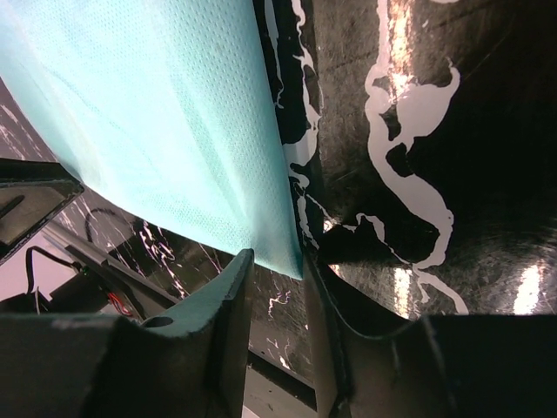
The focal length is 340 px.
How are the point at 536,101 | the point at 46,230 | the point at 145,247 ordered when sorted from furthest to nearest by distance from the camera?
the point at 46,230, the point at 145,247, the point at 536,101

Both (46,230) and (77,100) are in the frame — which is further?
(46,230)

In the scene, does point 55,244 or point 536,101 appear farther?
point 55,244

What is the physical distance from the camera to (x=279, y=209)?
12.8 cm

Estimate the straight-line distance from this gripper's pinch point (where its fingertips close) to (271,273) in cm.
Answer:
3.5

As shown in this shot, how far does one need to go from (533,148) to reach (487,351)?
0.062 m

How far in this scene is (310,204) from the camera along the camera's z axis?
131 millimetres

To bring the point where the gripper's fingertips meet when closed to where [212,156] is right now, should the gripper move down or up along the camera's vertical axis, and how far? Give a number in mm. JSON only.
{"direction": "up", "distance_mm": 41}

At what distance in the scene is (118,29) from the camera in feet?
0.387

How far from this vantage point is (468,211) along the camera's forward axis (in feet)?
0.303

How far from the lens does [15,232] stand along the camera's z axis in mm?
241

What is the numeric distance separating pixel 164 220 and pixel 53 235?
1.758 feet

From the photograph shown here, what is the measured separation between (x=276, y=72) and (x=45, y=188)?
0.216 meters

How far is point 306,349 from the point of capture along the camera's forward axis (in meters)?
0.209

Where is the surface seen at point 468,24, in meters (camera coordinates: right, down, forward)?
(0.038, -0.039, 0.069)

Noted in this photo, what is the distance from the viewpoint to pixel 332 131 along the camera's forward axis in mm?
105

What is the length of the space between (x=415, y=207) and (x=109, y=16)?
4.77 inches

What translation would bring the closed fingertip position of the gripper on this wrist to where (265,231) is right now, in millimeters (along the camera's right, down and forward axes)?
(-5, -12, -10)

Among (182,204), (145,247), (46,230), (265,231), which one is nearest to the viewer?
(265,231)

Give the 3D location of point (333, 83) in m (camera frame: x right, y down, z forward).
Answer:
(0.015, -0.036, 0.096)

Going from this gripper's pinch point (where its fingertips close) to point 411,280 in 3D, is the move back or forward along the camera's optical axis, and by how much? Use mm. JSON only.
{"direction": "back", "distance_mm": 29}

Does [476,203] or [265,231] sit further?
[265,231]

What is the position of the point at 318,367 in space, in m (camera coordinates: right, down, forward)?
(0.011, 0.045, 0.100)

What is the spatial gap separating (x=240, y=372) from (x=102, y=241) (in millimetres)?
344

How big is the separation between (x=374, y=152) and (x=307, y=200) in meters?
0.037

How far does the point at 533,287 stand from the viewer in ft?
0.304

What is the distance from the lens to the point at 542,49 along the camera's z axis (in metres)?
0.064
